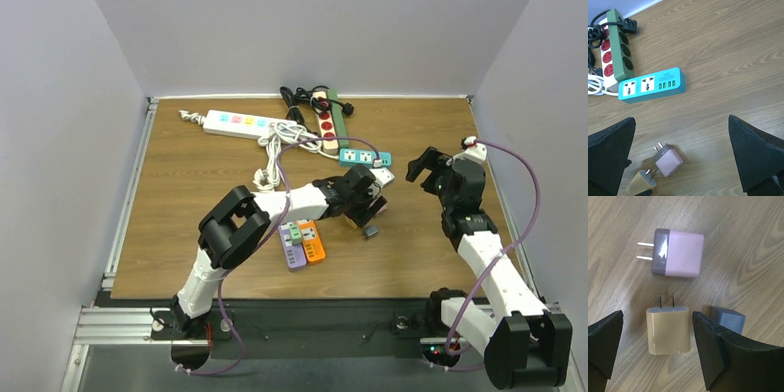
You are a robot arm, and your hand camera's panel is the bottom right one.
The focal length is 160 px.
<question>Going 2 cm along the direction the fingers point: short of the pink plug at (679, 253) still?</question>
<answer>yes</answer>
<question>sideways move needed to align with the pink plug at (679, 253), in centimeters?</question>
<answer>2.0 cm right</answer>
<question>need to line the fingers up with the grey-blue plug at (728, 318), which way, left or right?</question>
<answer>right</answer>
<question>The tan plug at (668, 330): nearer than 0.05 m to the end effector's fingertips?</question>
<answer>yes</answer>
